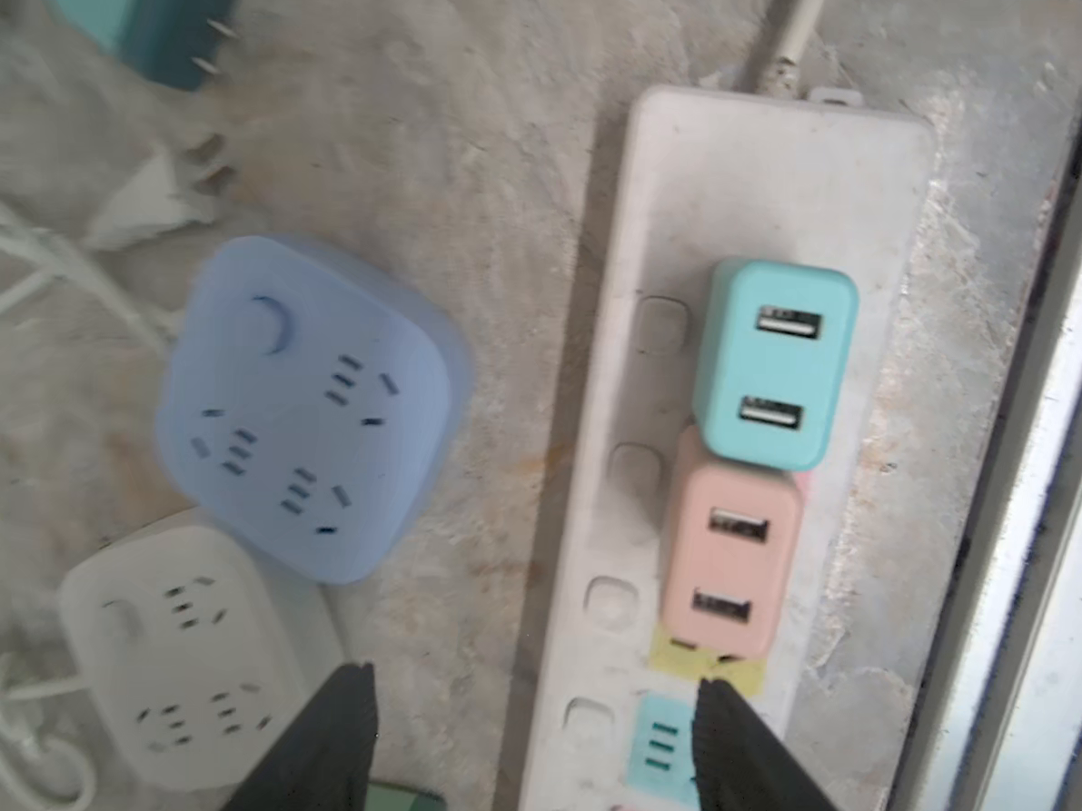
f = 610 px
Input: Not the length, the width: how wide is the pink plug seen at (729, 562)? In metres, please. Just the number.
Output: 0.027
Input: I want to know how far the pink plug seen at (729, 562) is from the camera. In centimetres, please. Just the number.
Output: 13.4
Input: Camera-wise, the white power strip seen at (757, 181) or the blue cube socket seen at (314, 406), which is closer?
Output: white power strip
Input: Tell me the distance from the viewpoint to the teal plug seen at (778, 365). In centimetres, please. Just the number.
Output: 12.5
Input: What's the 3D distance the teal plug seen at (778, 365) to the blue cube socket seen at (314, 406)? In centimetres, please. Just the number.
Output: 14.4
